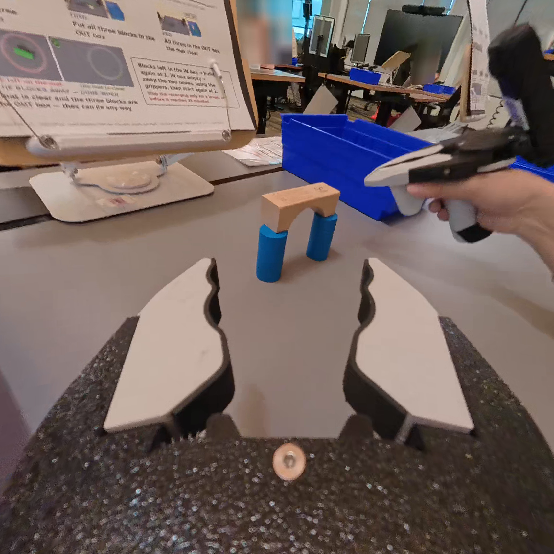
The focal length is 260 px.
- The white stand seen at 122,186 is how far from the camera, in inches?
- 16.3 in
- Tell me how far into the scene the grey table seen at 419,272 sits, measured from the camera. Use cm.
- 35.2 cm
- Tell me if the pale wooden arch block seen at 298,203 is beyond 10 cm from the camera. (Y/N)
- Y
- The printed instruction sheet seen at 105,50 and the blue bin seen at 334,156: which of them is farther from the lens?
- the blue bin
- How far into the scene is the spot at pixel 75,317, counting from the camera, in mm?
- 243 mm
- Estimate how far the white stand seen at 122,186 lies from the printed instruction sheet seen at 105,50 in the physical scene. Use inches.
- 6.7 in
